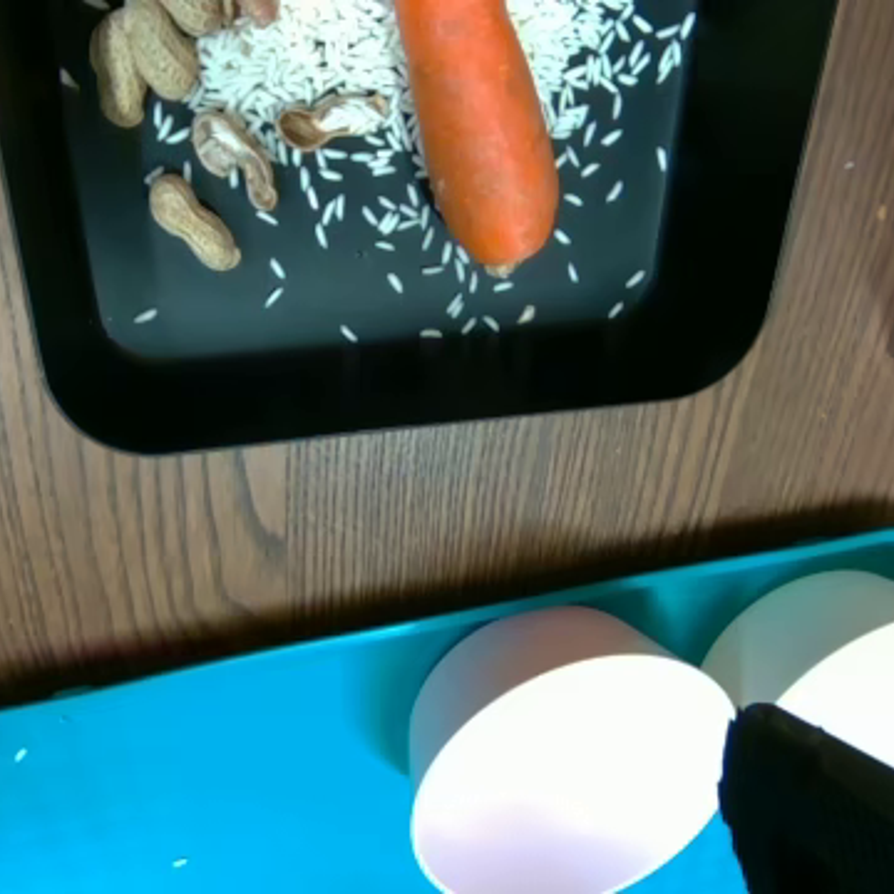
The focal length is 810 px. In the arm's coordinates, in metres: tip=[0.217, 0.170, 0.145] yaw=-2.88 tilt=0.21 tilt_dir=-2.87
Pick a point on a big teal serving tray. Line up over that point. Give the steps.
Big teal serving tray: pixel (204, 778)
Where the gripper would land: (228, 339)
Gap right in the picture: about -0.018 m
Gap up in the picture: about -0.171 m
Picture right, in the arm's axes = (cos(yaw), sin(yaw)) = (cos(-2.88), sin(-2.88)) = (-0.966, -0.259)
Picture up, in the arm's axes = (-sin(yaw), cos(yaw)) = (0.259, -0.966)
Move = gap right * picture right + gap up * picture up = -0.018 * (-0.966, -0.259) + (-0.171) * (0.259, -0.966) = (-0.027, 0.170) m
Target = tip + move = (0.217, 0.170) + (-0.027, 0.170) = (0.190, 0.340) m
Distance to move = sqrt((-0.027)^2 + 0.170^2) = 0.172 m
Lined up before the move (within 0.02 m)? 0.172 >= 0.02, so no
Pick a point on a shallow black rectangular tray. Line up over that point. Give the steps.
Shallow black rectangular tray: pixel (244, 376)
Where the gripper would land: (228, 339)
Gap right in the picture: about 0.003 m
Gap up in the picture: about -0.010 m
Picture right, in the arm's axes = (cos(yaw), sin(yaw)) = (cos(-2.88), sin(-2.88)) = (-0.966, -0.259)
Picture up, in the arm's axes = (-sin(yaw), cos(yaw)) = (0.259, -0.966)
Move = gap right * picture right + gap up * picture up = 0.003 * (-0.966, -0.259) + (-0.010) * (0.259, -0.966) = (-0.005, 0.009) m
Target = tip + move = (0.217, 0.170) + (-0.005, 0.009) = (0.212, 0.179) m
Distance to move = sqrt((-0.005)^2 + 0.009^2) = 0.010 m
Lined up before the move (within 0.02 m)? 0.010 < 0.02, so yes
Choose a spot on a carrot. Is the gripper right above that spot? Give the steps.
Carrot: pixel (480, 115)
Where the gripper would land: (228, 339)
Gap right in the picture: about 0.058 m
Gap up in the picture: about 0.060 m
Picture right, in the arm's axes = (cos(yaw), sin(yaw)) = (cos(-2.88), sin(-2.88)) = (-0.966, -0.259)
Picture up, in the arm's axes = (-sin(yaw), cos(yaw)) = (0.259, -0.966)
Move = gap right * picture right + gap up * picture up = 0.058 * (-0.966, -0.259) + 0.060 * (0.259, -0.966) = (-0.040, -0.073) m
Target = tip + move = (0.217, 0.170) + (-0.040, -0.073) = (0.177, 0.097) m
Distance to move = sqrt((-0.040)^2 + (-0.073)^2) = 0.083 m
Lined up (within 0.02 m)? 0.083 >= 0.02, so no
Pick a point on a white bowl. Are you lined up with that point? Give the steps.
White bowl: pixel (890, 666)
Where the gripper would land: (228, 339)
Gap right in the picture: about 0.221 m
Gap up in the picture: about -0.118 m
Picture right, in the arm's axes = (cos(yaw), sin(yaw)) = (cos(-2.88), sin(-2.88)) = (-0.966, -0.259)
Picture up, in the arm's axes = (-sin(yaw), cos(yaw)) = (0.259, -0.966)
Move = gap right * picture right + gap up * picture up = 0.221 * (-0.966, -0.259) + (-0.118) * (0.259, -0.966) = (-0.244, 0.057) m
Target = tip + move = (0.217, 0.170) + (-0.244, 0.057) = (-0.027, 0.227) m
Distance to move = sqrt((-0.244)^2 + 0.057^2) = 0.251 m
Lined up (within 0.02 m)? 0.251 >= 0.02, so no
